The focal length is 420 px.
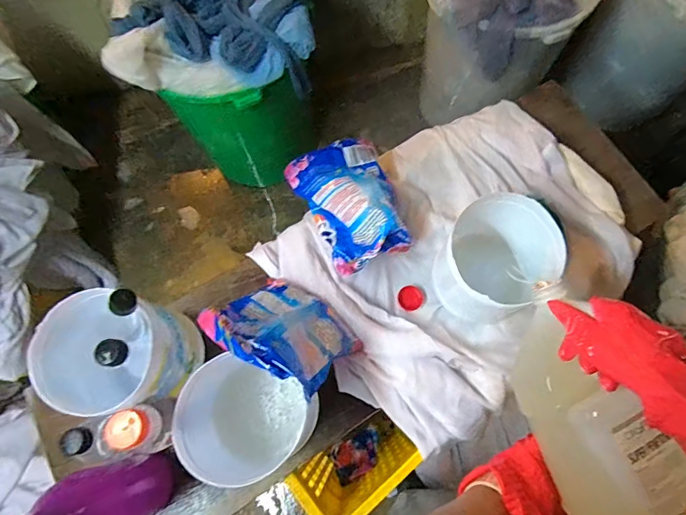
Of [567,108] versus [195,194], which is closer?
[567,108]

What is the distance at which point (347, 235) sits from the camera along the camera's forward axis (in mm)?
653

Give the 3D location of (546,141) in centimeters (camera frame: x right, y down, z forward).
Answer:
(34.7, -19.7, 69.1)

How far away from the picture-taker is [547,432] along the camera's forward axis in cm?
46.5

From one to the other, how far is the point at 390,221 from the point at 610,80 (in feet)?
3.58

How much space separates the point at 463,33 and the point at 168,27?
2.240 ft

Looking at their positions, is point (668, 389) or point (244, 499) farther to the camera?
point (244, 499)

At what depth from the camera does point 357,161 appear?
27.30 inches

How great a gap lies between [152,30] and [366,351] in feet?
2.62

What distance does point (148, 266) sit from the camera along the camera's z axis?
1.37 metres

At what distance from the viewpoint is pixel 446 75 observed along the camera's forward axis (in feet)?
4.16

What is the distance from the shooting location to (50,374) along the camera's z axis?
544 millimetres

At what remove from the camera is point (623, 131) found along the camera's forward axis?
4.308ft

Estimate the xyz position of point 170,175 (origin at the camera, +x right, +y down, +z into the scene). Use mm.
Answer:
(-599, -287, 1500)

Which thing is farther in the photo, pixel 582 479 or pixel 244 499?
pixel 244 499

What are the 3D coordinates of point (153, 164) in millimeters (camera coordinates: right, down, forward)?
(-662, -326, 1513)

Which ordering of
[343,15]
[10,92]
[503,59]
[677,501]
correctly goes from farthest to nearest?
[343,15]
[10,92]
[503,59]
[677,501]

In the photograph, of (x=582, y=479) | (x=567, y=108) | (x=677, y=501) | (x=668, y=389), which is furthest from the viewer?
(x=567, y=108)

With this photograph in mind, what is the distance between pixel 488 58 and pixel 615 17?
1.473ft

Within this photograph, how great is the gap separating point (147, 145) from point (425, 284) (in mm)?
1266

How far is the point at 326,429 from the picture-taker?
65.2 cm

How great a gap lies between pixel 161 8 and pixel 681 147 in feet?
4.72

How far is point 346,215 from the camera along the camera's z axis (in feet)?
2.13
